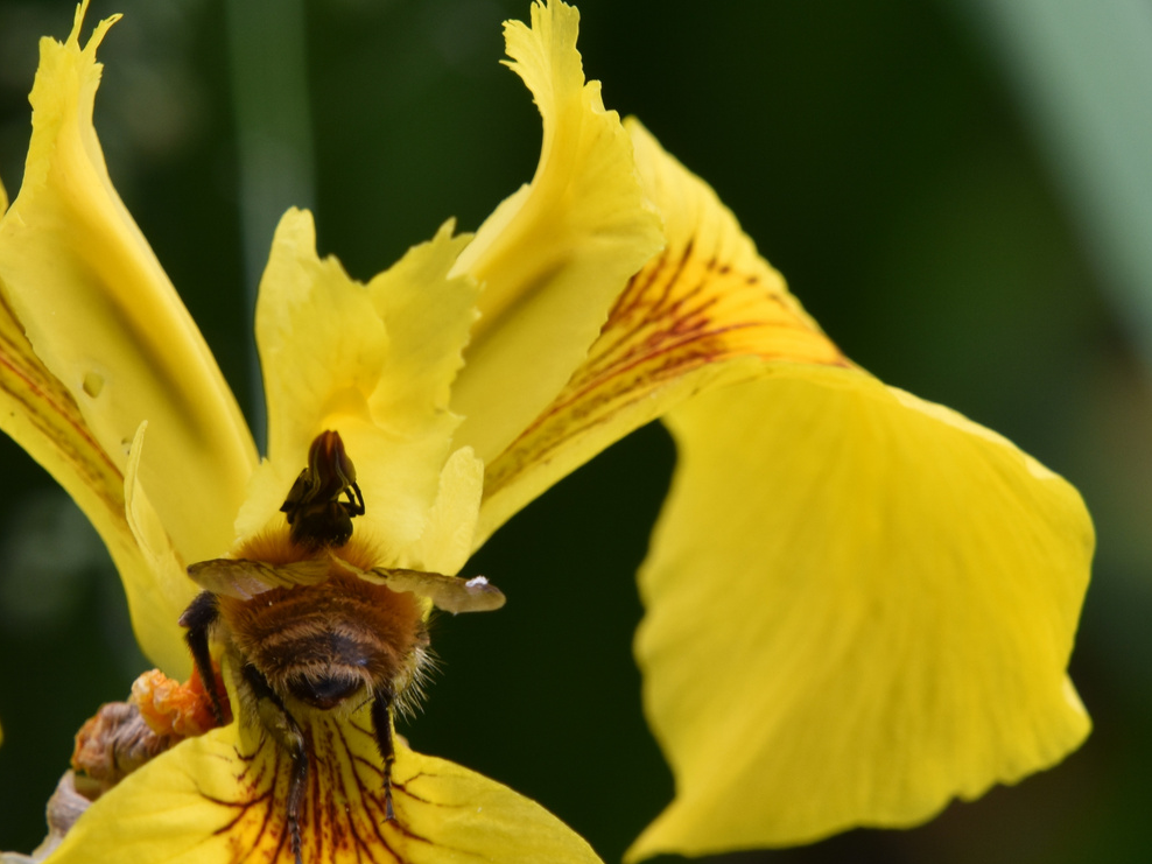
Input: Estimate the camera's range to the bumblebee. Use a full sentence.
Output: The z-distance from the camera to the bumblebee is 10.8 centimetres.
Input: Need depth of the withered bud sheath at pixel (137, 730) from the camera. Use a full sentence.
Output: From the viewpoint of this photo, the withered bud sheath at pixel (137, 730) is 11.4 centimetres away.
Input: Tell me the distance from the viewpoint to pixel (180, 445). Use a full sentence.
Output: The depth of pixel (180, 445) is 12.0 centimetres.
